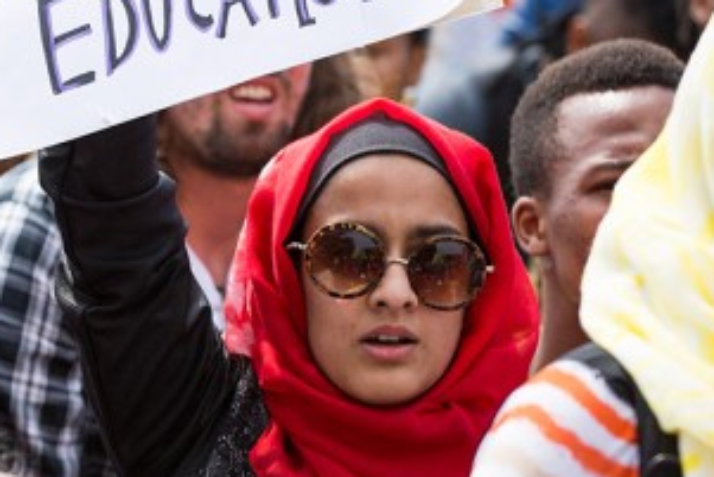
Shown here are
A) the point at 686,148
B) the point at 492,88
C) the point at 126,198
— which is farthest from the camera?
the point at 492,88

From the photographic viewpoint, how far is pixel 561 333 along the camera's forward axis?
3.79 meters

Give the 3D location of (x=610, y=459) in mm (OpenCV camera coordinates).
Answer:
(254, 221, 2697)

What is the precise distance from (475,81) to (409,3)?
2.21 m

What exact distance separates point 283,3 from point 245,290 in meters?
0.45

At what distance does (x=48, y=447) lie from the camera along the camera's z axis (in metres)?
4.34

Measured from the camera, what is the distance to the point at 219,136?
4581 mm

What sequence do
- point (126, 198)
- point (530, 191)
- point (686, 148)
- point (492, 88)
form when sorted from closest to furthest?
point (686, 148), point (126, 198), point (530, 191), point (492, 88)

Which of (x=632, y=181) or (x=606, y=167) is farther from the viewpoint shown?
(x=606, y=167)

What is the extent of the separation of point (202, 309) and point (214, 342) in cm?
6

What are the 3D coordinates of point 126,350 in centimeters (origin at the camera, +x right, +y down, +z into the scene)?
(-30, 15, 350)

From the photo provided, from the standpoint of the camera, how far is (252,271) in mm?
3765

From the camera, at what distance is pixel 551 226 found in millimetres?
4008

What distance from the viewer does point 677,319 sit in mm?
2739

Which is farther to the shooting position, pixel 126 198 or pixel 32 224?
pixel 32 224

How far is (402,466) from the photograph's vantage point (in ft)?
12.1

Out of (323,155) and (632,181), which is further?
(323,155)

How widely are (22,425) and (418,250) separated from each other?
912 mm

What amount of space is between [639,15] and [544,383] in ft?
10.3

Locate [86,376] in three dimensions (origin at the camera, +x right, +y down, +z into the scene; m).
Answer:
(-0.36, 0.18, 3.57)

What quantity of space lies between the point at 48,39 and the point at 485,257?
0.74 m

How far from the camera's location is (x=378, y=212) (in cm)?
380

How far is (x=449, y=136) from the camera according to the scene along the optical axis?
390 cm
